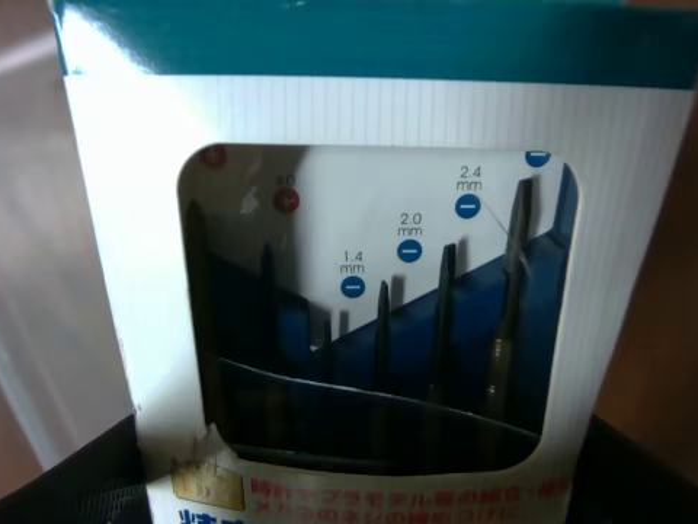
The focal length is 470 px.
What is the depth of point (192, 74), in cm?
5.5
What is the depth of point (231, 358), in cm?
7.7
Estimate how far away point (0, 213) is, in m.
0.270
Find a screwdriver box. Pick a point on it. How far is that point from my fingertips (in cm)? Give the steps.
Where the fingertips would meet: pixel (351, 433), depth ≈ 9.5 cm
Screwdriver box: pixel (377, 169), depth ≈ 7.6 cm
Forward = object depth - fingertip depth = 7.6 - 9.5 = -1.9 cm
Right of the fingertips ≈ 0.4 cm
Down from the fingertips ≈ -4.9 cm
Straight-line distance = √(forward² + right² + down²) = √((-1.9)² + 0.4² + (-4.9)²) = 5.3 cm
